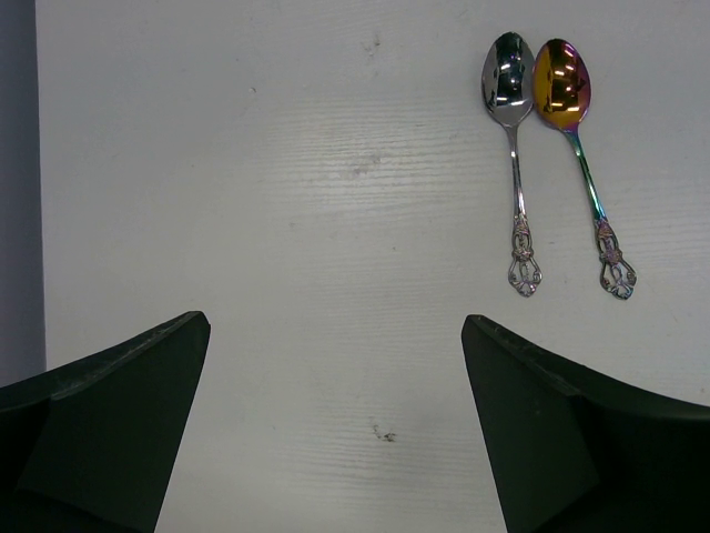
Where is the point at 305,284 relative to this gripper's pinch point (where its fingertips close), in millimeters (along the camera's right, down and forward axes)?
(-26, -9, 161)

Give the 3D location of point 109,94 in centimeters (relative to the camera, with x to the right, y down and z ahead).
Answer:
(-19.4, -14.4, 34.5)

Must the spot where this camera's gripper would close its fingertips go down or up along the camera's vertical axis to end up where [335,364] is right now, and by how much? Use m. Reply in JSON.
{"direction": "down", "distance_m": 0.047}

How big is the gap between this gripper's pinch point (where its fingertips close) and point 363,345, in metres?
0.156

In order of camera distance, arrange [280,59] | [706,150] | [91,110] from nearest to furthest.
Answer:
[706,150]
[280,59]
[91,110]

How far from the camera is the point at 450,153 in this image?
0.290 m

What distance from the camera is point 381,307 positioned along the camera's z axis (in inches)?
11.77

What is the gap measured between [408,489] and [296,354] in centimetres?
12.0

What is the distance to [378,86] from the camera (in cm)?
30.0

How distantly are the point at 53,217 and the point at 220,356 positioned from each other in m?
0.187

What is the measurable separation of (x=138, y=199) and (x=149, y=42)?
12.4 cm

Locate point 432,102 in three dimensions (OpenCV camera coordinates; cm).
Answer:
(5.5, -11.6, 29.2)

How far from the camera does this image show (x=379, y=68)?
11.81 inches

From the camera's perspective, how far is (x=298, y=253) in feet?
1.021

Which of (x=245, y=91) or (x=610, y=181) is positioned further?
(x=245, y=91)

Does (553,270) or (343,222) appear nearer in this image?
(553,270)

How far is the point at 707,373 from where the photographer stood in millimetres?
258

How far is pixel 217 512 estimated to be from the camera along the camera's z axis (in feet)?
1.061

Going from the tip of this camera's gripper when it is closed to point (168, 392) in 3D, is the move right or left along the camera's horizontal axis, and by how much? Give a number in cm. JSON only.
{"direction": "left", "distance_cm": 4.5}

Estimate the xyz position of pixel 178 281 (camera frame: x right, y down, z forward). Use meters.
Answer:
(-0.132, 0.006, 0.331)

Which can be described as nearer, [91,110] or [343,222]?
[343,222]

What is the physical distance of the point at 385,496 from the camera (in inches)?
11.72

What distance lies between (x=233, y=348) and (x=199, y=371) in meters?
0.182

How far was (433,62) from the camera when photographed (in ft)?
0.959

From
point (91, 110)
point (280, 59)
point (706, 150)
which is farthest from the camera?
point (91, 110)

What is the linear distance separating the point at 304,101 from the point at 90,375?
266 millimetres

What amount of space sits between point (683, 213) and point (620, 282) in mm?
55
